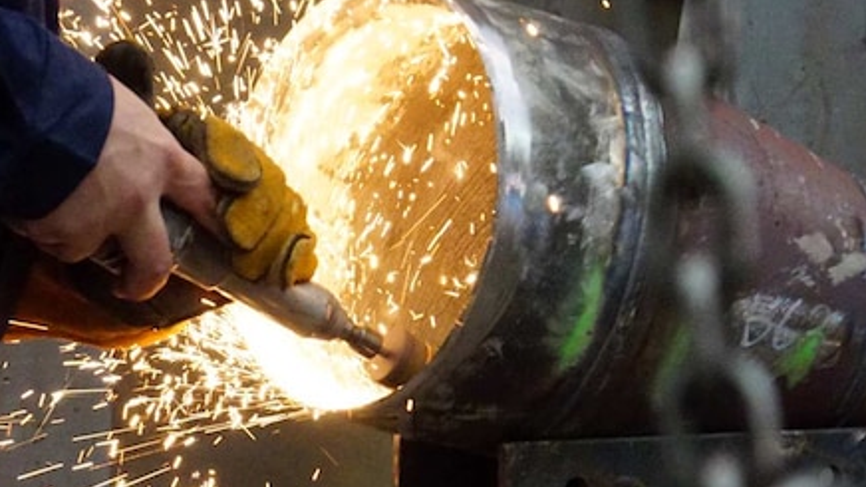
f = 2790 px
Guess how far the yellow work glove is from the lens. Measure in feet. -> 5.0
